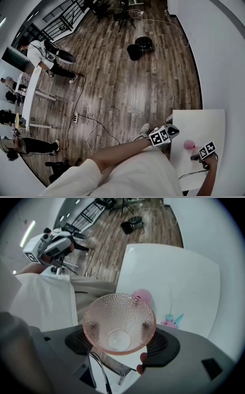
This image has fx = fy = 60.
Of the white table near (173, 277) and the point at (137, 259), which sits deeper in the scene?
Of the pair the white table near (173, 277) and the point at (137, 259), the one farther out is the point at (137, 259).
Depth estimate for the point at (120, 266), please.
The range from the camera to the point at (120, 266) is 4.0 ft.
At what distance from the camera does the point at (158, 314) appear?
The point at (158, 314) has a depth from the camera of 0.9 ft.
